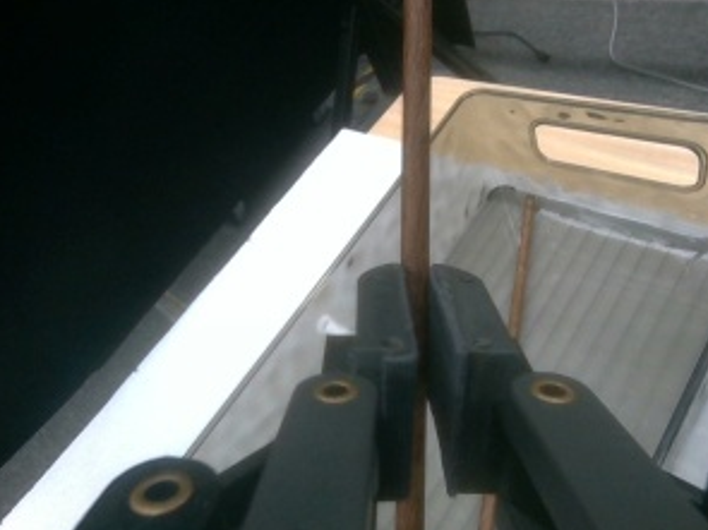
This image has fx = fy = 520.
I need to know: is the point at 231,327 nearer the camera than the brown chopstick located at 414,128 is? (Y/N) N
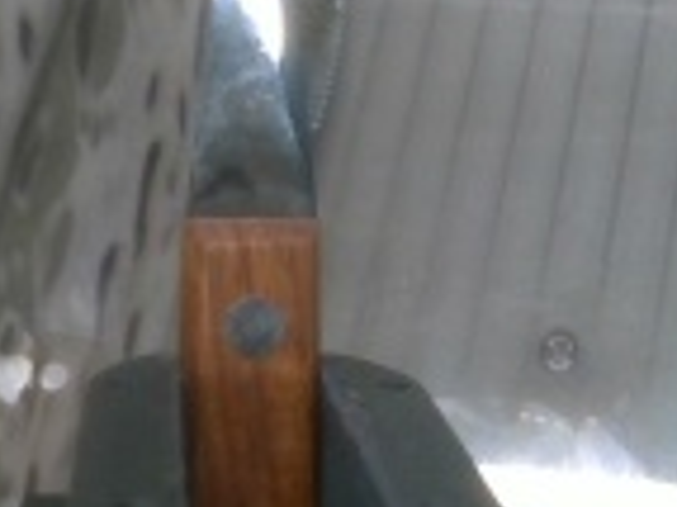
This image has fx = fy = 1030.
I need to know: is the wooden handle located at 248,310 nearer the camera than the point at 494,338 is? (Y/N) Y
